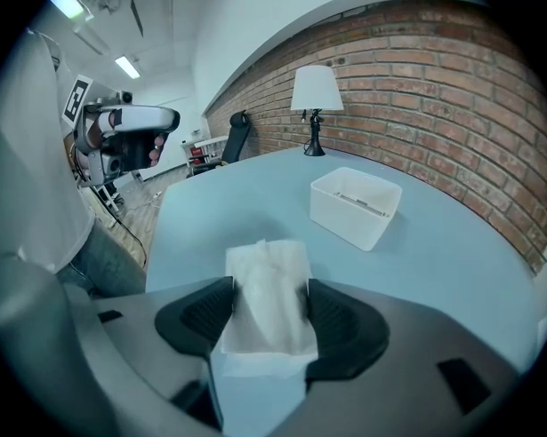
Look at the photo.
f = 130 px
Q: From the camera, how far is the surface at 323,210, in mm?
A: Approx. 204 millimeters
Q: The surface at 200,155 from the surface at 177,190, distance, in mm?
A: Approx. 1236 millimeters
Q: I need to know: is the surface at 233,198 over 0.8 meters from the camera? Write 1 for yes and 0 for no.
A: 0
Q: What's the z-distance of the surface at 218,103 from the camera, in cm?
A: Approx. 180 centimeters
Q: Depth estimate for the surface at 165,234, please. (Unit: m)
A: Approx. 0.25 meters
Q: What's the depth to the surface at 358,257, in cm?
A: Approx. 17 centimeters
